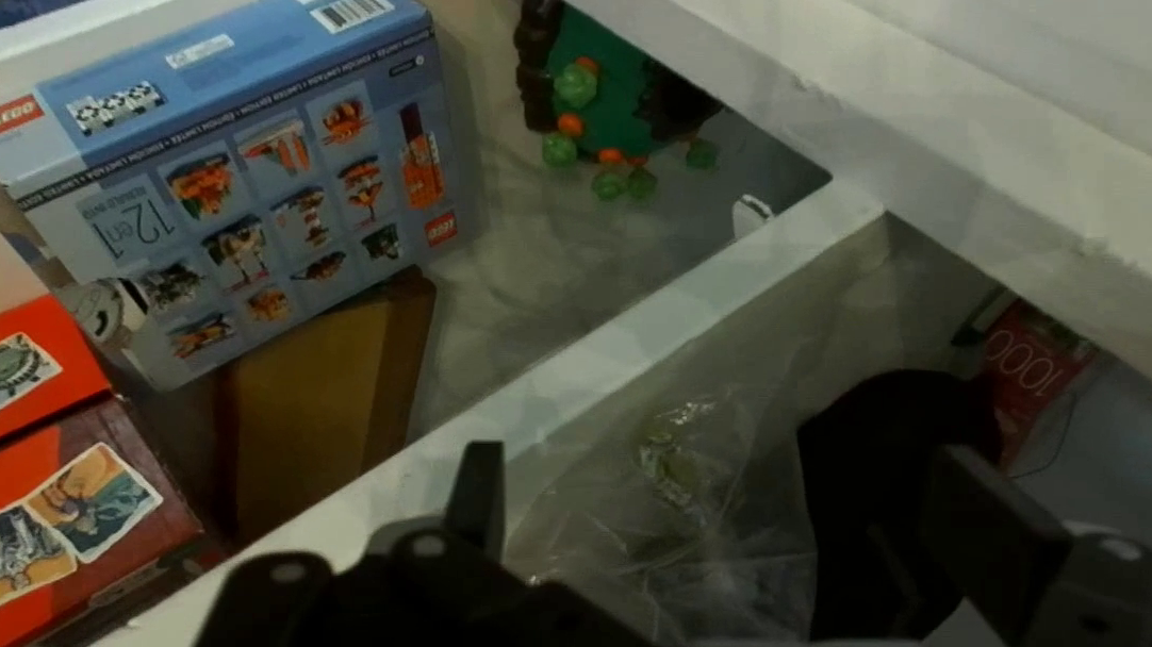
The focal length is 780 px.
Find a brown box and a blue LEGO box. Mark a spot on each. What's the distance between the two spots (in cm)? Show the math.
Brown box: at (325, 394), depth ≈ 52.0 cm
Blue LEGO box: at (283, 203), depth ≈ 36.9 cm
Offset across the image ≈ 9.5 cm
Depth offset = 52.0 - 36.9 = 15.1 cm
Straight-line distance = √(offset across the image² + depth offset²) = √(9.5² + 15.1²) = 17.8 cm
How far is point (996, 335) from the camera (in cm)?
47.0
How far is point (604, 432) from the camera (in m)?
0.22
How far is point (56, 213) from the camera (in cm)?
30.7
